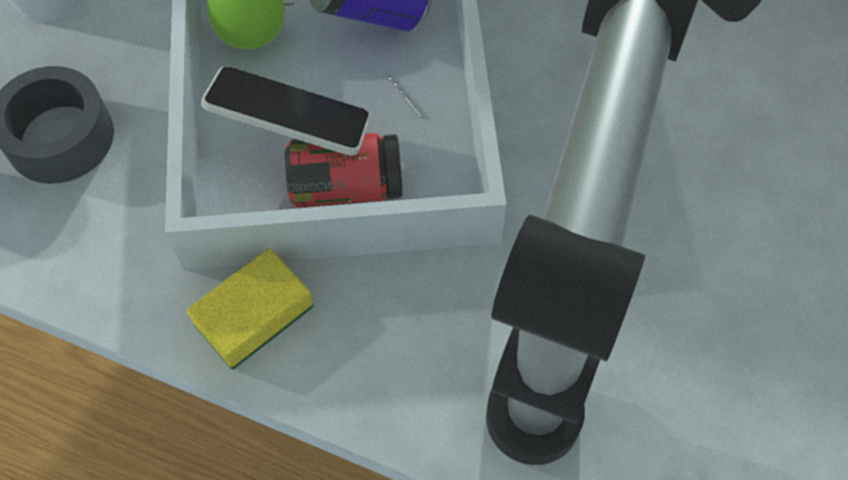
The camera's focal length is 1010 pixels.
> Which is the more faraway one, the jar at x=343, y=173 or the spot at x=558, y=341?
Seen from the camera, of the jar at x=343, y=173 and the spot at x=558, y=341 the further one is the jar at x=343, y=173.
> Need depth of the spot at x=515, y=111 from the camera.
The estimated depth of the spot at x=515, y=111 from the camera is 103 centimeters.
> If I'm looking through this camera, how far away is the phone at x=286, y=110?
Looking through the camera, the phone at x=286, y=110 is about 93 centimeters away.
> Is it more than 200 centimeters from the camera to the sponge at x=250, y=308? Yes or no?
No
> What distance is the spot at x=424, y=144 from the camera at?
The distance from the camera to the spot at x=424, y=144 comes out to 101 centimeters.
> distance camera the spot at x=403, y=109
Along the camera's viewing axis, the spot at x=403, y=109 is 103 centimeters out.
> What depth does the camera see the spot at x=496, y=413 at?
Measured from the camera, the spot at x=496, y=413 is 85 centimeters away.
